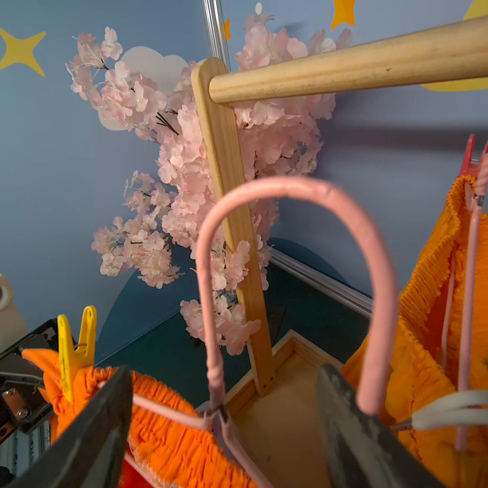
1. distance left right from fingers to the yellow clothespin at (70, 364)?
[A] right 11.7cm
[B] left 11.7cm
B
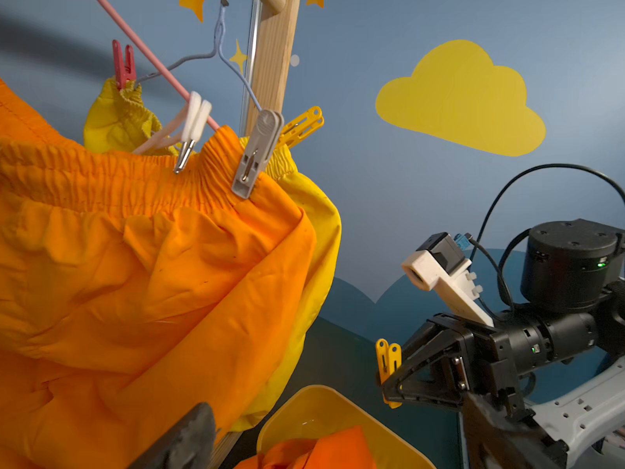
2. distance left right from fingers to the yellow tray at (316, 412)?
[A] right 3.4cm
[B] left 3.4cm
B
